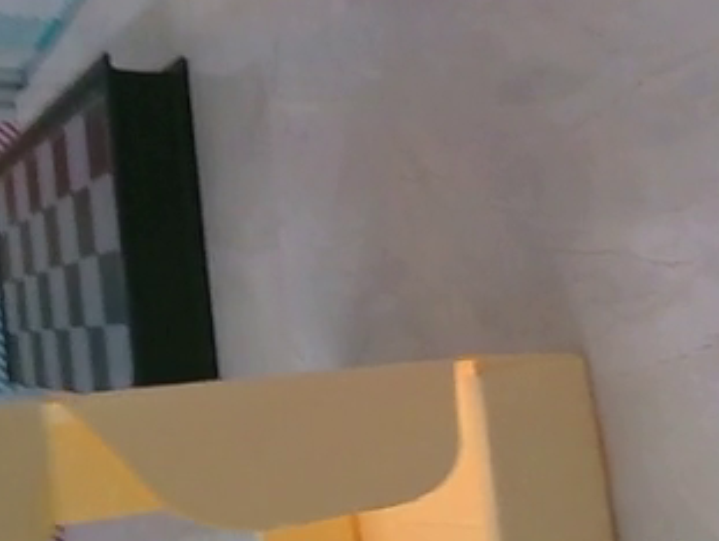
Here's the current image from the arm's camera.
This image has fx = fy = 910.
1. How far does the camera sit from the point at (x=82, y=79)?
about 52.0 centimetres
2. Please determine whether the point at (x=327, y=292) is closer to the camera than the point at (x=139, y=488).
no
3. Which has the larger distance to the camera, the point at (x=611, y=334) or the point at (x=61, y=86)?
the point at (x=61, y=86)
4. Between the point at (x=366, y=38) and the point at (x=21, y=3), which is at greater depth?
the point at (x=21, y=3)
